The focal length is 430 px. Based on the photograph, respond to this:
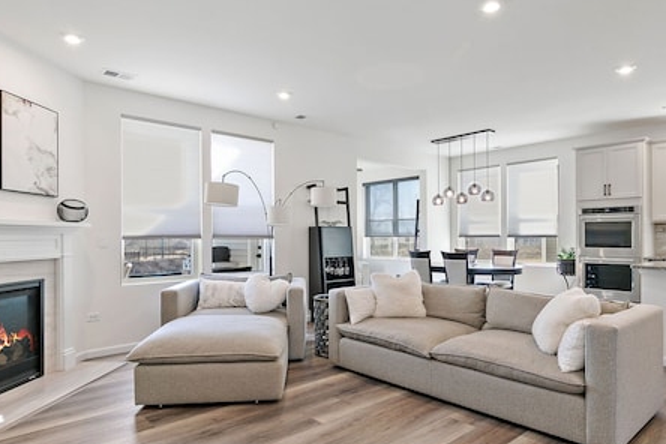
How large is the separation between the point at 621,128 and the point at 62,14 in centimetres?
700

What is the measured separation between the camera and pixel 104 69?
13.7ft

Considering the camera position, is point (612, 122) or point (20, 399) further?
point (612, 122)

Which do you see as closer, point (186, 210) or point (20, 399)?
point (20, 399)

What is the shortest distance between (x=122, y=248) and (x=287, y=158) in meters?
2.48

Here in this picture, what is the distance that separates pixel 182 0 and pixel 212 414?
2.80 m

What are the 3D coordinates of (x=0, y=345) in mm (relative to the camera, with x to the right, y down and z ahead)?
(-2704, 1014, 3564)

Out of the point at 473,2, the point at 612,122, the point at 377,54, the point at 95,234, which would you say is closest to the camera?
the point at 473,2

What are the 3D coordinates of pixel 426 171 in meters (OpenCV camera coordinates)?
(1.80, -0.95, 8.30)

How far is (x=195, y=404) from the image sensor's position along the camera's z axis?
10.3 feet

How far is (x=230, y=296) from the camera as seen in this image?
14.2ft

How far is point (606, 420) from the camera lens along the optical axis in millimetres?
2330

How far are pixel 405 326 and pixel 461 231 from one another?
5.22 meters

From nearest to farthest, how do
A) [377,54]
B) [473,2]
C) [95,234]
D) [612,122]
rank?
1. [473,2]
2. [377,54]
3. [95,234]
4. [612,122]

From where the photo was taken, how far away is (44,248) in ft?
12.8

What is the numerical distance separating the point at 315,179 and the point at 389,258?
290 centimetres

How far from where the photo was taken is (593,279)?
610 centimetres

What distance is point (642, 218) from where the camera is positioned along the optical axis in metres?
5.76

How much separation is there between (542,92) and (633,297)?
122 inches

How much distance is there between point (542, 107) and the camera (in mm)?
5367

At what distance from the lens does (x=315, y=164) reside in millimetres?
6497

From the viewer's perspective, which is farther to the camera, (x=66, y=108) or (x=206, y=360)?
(x=66, y=108)

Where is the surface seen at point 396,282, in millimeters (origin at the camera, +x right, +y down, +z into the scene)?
(609, 584, 4105)
